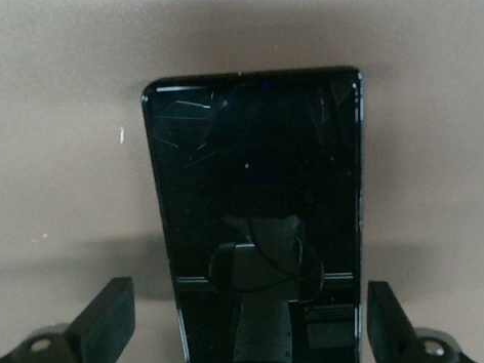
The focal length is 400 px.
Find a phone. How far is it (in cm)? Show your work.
Position in the image: (255, 153)
Opposite edges: (164, 233), (360, 227)
Size in pixels = sqrt((360 - 164)**2 + (233 - 227)**2) = 196 px
Actual size ~ 6.7 cm
Distance from the camera = focal length * actual size / size in pixels = 400 * 6.7 / 196 = 13.7 cm
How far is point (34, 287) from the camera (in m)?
0.157
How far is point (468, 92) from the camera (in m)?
0.136
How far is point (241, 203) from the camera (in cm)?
13.2
